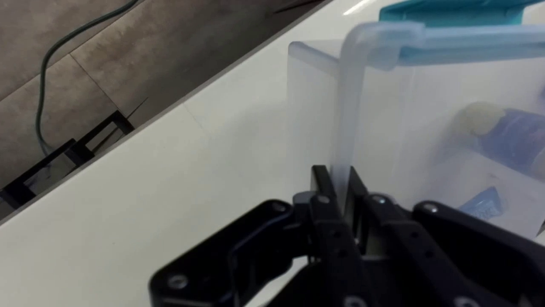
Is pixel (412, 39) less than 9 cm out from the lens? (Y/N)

N

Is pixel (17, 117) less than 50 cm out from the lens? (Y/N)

N

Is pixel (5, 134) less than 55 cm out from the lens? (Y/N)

N

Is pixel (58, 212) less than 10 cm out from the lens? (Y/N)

N

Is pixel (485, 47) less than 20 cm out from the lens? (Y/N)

Y

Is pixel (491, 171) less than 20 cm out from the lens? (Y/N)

N

